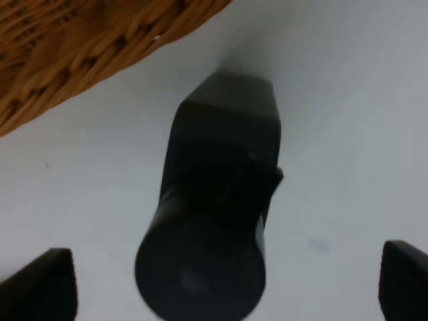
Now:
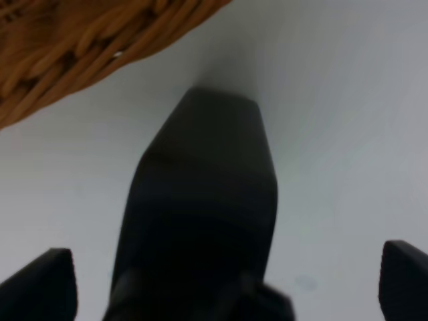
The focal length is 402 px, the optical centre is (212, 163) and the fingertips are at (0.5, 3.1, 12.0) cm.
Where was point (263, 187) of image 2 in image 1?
[270, 126]
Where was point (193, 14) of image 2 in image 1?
[214, 3]
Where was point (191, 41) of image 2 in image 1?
[213, 32]
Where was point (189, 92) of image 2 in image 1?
[212, 75]
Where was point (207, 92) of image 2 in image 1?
[229, 75]
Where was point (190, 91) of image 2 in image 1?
[214, 73]
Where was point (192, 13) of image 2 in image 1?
[213, 2]
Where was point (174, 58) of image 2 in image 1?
[199, 47]
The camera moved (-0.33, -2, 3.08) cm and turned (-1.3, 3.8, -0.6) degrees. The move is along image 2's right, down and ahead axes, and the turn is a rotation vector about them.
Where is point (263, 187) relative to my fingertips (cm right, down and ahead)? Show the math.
In image 1: (270, 126)
Lens distortion: small
With the camera's turn undone = (270, 126) rotated by (1.3, -3.8, 0.6) degrees = (244, 118)
Parallax in y = 118 - 187 = -69 px
Pixels from centre = 118 - 163 = -45 px
Depth = (focal length * move down - pixels from centre * move ahead) / parallax = (402 * (-2) - (-45) * 3.08) / (-69) = (-804 - (-138.6)) / (-69) = -665.4 / (-69) = 9.6 cm
Right of the camera = (x - centre x) * depth / focal length = (263 - 212) * 9.6 / 402 = 1.2 cm
Down from the camera = (y - centre y) * depth / focal length = (187 - 163) * 9.6 / 402 = 0.6 cm
From the fingertips = (right, down, depth) - fingertips = (1.2, 0.6, 9.6) - (0.5, 3.1, 12.0) = (0.7, -2.5, -2.4) cm
Between the fingers? no
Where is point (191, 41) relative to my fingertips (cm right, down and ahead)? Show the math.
In image 1: (213, 32)
Lens distortion: small
With the camera's turn undone = (213, 32) rotated by (1.3, -3.8, 0.6) degrees = (188, 21)
Parallax in y = 21 - 41 = -20 px
Pixels from centre = 21 - 163 = -142 px
Depth = (focal length * move down - pixels from centre * move ahead) / parallax = (402 * (-2) - (-142) * 3.08) / (-20) = (-804 - (-437.36)) / (-20) = -366.64 / (-20) = 18.3 cm
Right of the camera = (x - centre x) * depth / focal length = (191 - 212) * 18.3 / 402 = -1.0 cm
Down from the camera = (y - centre y) * depth / focal length = (41 - 163) * 18.3 / 402 = -5.6 cm
From the fingertips = (right, down, depth) - fingertips = (-1.0, -5.6, 18.3) - (0.5, 3.1, 12.0) = (-1.5, -8.7, 6.3) cm
Between the fingers? no
